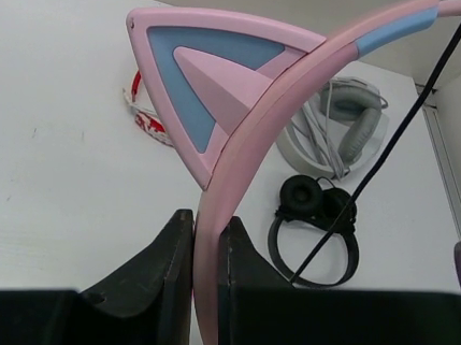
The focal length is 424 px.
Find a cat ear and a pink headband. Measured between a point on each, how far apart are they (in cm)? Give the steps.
Cat ear: pixel (205, 74), depth ≈ 11.0 cm
Pink headband: pixel (253, 133), depth ≈ 11.2 cm
Offset in the image plane ≈ 2.0 cm
Depth offset = 11.2 − 11.0 = 0.2 cm
Distance = √(offset in the image plane² + depth offset²) = √(2.0² + 0.2²) = 2.0 cm
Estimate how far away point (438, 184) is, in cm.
87.8
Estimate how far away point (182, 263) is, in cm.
9.7
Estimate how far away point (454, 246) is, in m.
0.816
